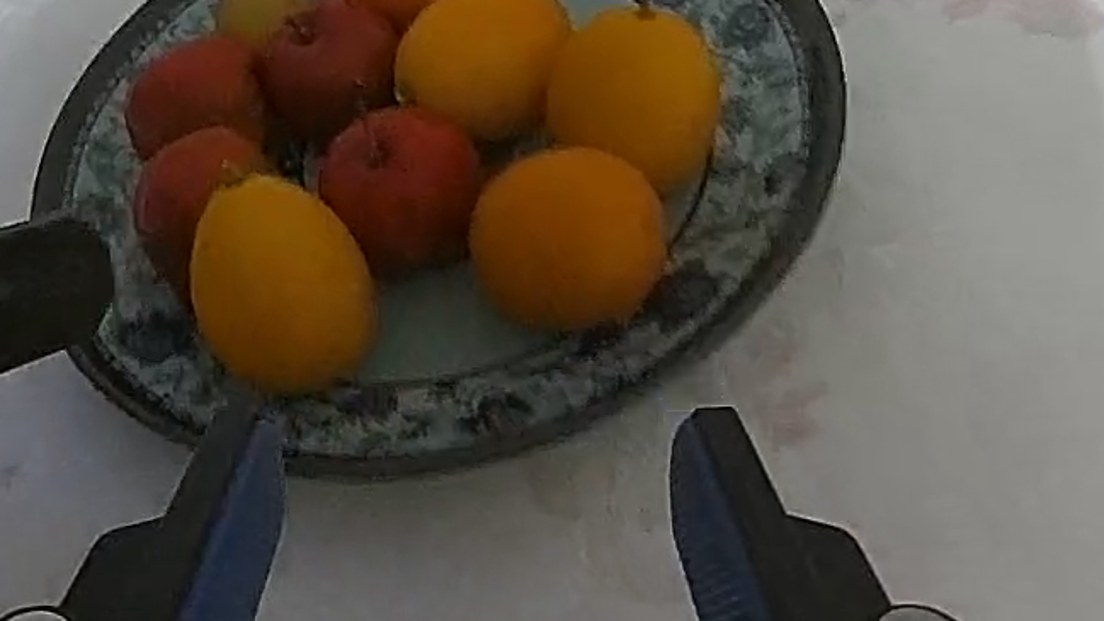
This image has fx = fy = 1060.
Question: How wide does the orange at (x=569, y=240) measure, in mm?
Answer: About 33 mm.

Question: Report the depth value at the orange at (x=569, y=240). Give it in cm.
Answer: 17.1 cm from the camera.

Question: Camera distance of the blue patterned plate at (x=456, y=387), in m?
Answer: Roughly 0.182 m.

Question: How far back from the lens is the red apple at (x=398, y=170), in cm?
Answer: Its depth is about 18.7 cm.

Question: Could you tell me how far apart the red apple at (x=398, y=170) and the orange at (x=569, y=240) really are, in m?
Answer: ~0.035 m

